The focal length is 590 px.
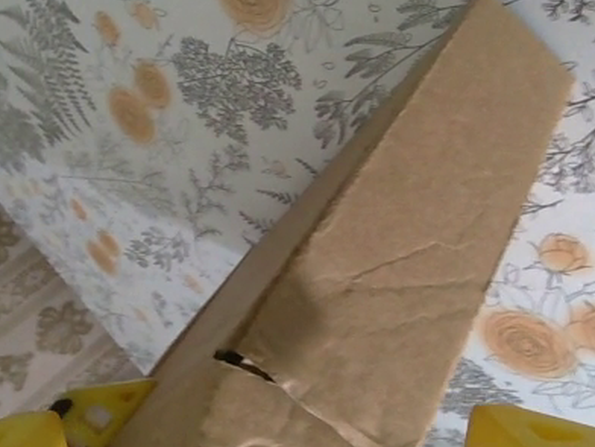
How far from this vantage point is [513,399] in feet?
0.966

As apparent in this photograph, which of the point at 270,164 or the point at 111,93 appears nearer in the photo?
the point at 270,164

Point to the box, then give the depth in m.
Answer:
(377, 303), 0.117 m

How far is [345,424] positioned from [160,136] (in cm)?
27.6

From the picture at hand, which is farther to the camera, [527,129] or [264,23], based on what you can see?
[264,23]

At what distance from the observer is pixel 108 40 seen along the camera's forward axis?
12.84 inches

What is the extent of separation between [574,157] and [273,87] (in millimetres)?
129

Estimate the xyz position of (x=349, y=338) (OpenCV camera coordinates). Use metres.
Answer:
(0.010, 0.021, 0.112)

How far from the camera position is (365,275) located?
0.389 feet

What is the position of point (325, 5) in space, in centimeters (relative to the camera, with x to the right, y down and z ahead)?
(1.1, -8.3, 22.5)

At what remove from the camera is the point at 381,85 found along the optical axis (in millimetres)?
232

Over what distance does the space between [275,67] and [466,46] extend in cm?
11.4

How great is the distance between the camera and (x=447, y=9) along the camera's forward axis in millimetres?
198

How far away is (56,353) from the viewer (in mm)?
703

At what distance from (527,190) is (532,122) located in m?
0.023

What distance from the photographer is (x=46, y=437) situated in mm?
84

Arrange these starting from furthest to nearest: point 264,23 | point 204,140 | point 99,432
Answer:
point 204,140
point 264,23
point 99,432

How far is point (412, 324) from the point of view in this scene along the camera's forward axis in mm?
119
